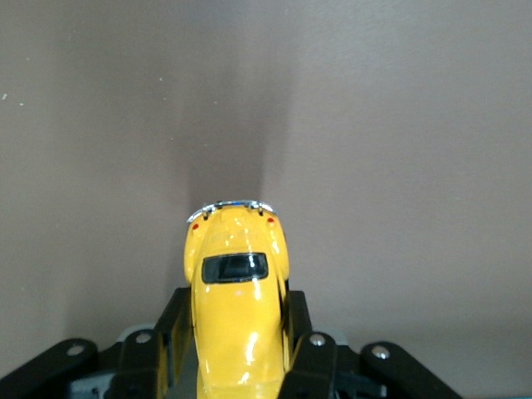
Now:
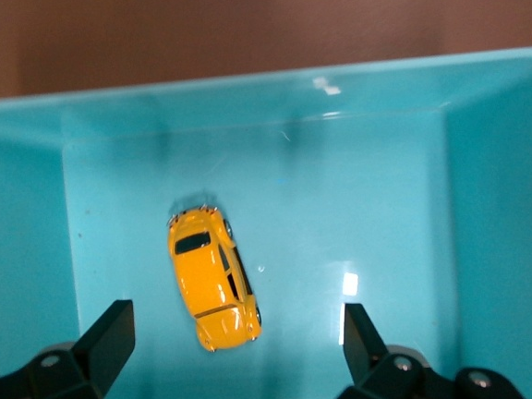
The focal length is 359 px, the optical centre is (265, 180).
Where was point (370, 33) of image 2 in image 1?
[478, 322]
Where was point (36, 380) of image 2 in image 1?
on the gripper
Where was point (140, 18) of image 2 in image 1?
hidden
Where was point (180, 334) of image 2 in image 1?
out of view
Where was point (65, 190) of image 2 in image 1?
out of view
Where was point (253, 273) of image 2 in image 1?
out of view
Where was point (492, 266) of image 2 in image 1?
out of view
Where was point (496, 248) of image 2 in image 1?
out of view
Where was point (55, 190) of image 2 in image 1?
out of view
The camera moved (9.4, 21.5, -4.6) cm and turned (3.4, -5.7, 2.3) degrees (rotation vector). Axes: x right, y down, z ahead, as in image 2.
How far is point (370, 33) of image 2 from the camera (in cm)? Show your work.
Match in image 1: (478, 322)
Lens distortion: small
Corrected for the turn = (478, 322) rotated by (-3.4, 5.7, -2.3) degrees = (543, 348)
Shift in y = 348 − 33 = 315 px
Pixels from centre = 348 − 180 = 168 px
Depth = (focal length × move down − pixels from centre × move ahead) / shift = (359 × 21.5 − 168 × (-4.6)) / 315 = (7718.5 − (-772.8)) / 315 = 8491.3 / 315 = 27.0 cm
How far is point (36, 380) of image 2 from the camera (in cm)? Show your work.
Match in image 1: it moves with the camera, so can't triangulate
Depth by eye ≈ 9.8 cm
